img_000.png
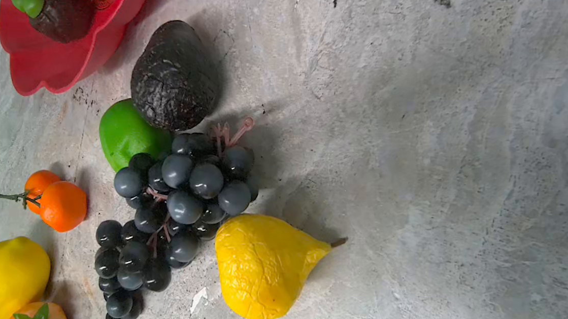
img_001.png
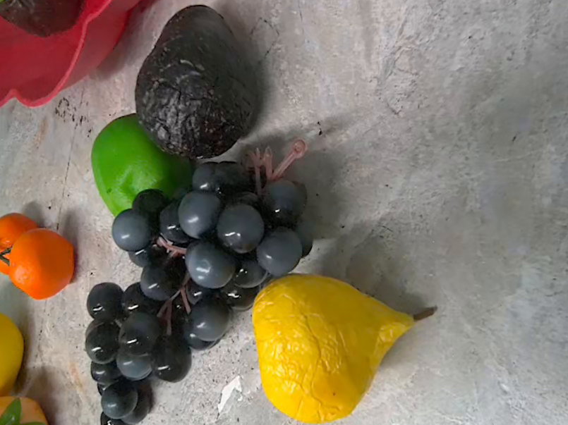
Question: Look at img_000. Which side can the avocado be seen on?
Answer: left

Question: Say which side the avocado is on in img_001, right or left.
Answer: left

